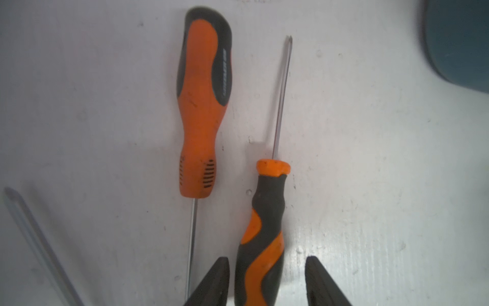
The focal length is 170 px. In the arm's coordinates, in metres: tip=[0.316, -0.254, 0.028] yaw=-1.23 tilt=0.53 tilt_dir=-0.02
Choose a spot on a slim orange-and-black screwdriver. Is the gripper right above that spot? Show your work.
Slim orange-and-black screwdriver: pixel (264, 232)
Where the gripper would land: (255, 257)
Gap right in the picture ≈ 0.004 m
Gap up in the picture ≈ 0.012 m
Picture right, in the arm's axes = (cos(yaw), sin(yaw)) = (cos(-1.23), sin(-1.23)) = (0.334, -0.942)
Picture up, in the arm's axes = (-sin(yaw), cos(yaw)) = (0.942, 0.334)
Move = gap right × picture right + gap up × picture up = 0.004 × (0.334, -0.942) + 0.012 × (0.942, 0.334) = (0.013, 0.000) m
Target = tip + move = (0.316, -0.254) + (0.013, 0.000) = (0.329, -0.254) m
Distance to move = √(0.013² + 0.000²) = 0.013 m
Lined up (within 0.02 m)? 0.013 < 0.02, so yes
